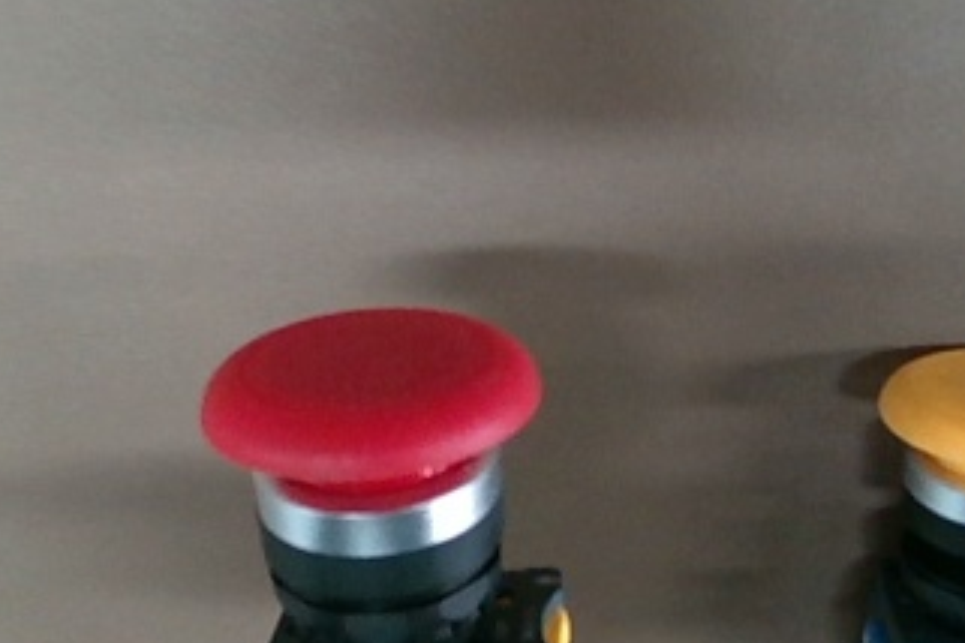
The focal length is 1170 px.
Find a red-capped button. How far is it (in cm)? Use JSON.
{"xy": [371, 404], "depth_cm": 12.9}
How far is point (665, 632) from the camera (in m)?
0.220
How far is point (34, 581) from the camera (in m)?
0.231
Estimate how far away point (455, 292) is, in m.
0.203
